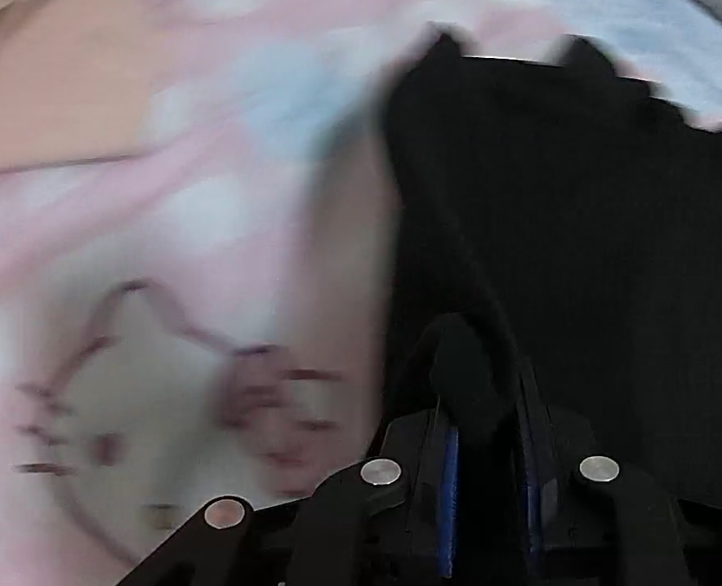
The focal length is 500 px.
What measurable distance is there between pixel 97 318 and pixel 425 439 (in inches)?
7.10

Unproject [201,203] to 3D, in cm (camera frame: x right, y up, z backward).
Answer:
(-7.9, 4.1, -23.2)

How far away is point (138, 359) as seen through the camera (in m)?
0.208

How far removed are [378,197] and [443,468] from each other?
0.184m

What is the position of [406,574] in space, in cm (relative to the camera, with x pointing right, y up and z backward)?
(0.4, -4.2, -6.5)

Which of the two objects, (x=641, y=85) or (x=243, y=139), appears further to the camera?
(x=641, y=85)

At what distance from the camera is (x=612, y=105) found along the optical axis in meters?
0.279

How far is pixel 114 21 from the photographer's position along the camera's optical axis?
221mm

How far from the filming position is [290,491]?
0.663ft

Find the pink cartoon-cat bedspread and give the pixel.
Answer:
[64,275]

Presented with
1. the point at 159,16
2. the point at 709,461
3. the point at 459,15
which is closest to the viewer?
the point at 709,461

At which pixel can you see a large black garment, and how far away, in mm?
[636,242], 240 mm

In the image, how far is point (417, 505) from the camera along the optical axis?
7.3 cm

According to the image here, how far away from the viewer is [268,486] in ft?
0.663

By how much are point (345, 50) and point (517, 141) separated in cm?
11.7

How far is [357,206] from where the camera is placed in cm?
24.5

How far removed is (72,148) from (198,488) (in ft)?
0.568

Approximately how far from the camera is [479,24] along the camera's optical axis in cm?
30.5

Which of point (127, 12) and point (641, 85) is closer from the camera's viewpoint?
point (127, 12)
